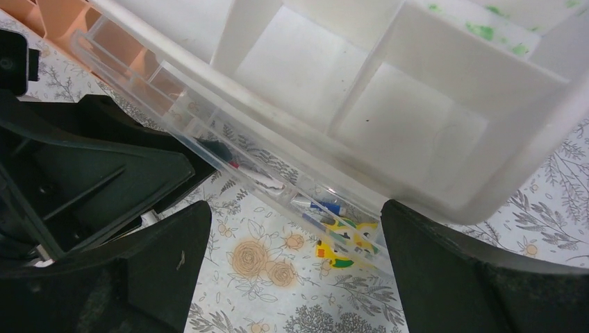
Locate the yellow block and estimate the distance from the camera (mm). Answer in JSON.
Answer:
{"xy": [333, 256], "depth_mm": 333}

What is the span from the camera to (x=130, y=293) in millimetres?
79

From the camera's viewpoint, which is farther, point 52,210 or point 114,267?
point 52,210

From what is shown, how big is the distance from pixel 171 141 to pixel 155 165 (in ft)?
0.17

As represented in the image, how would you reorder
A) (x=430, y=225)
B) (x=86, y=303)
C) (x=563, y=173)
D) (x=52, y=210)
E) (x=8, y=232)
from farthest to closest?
(x=563, y=173), (x=8, y=232), (x=52, y=210), (x=430, y=225), (x=86, y=303)

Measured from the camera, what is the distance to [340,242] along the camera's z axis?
1.081 feet

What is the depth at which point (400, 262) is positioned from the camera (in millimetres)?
123

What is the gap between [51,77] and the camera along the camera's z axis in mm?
402

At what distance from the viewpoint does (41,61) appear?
407mm

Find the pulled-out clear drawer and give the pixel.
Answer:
[243,146]

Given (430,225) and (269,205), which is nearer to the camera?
(430,225)

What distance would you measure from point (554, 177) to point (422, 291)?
0.33 meters

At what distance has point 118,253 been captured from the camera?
0.08m

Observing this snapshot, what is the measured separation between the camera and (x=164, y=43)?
0.478 ft

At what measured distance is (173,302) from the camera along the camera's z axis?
106 mm

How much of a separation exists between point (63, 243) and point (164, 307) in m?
0.09

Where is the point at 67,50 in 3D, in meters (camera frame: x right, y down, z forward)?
(-0.285, -0.148, 0.368)

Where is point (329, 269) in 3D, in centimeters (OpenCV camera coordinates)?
(3.6, 11.2, 33.7)

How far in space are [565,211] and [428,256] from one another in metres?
0.34
